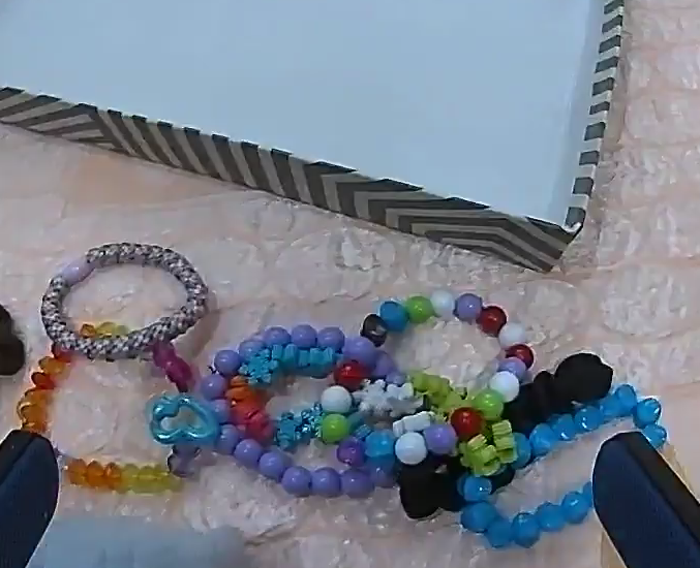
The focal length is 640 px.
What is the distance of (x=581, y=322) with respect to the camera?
21.5 cm

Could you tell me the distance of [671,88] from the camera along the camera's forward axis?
0.254 metres

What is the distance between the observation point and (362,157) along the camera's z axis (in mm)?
242

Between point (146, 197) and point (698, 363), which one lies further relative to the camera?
point (146, 197)

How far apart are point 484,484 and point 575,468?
3.6 cm

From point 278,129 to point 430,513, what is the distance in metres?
0.156

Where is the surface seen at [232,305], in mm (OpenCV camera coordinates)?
(-42, 8, 223)

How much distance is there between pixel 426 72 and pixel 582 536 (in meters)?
0.190

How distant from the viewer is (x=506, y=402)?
0.185 meters

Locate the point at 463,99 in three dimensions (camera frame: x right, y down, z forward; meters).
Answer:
(0.047, -0.075, 0.250)

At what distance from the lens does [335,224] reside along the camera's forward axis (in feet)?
0.764

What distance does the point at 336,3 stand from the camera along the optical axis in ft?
0.901

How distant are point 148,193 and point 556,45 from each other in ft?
0.614

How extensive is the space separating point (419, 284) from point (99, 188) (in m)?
0.134

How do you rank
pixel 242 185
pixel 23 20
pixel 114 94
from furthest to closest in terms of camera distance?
pixel 23 20, pixel 114 94, pixel 242 185

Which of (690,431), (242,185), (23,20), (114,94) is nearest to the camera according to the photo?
(690,431)

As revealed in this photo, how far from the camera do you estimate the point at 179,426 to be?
0.197 meters

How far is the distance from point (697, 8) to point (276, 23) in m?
0.217

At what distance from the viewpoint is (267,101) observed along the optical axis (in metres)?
0.254

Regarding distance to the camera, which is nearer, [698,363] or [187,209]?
[698,363]

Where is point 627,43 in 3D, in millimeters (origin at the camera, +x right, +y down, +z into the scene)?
(131, -110, 263)

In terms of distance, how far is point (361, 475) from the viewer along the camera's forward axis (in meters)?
0.194
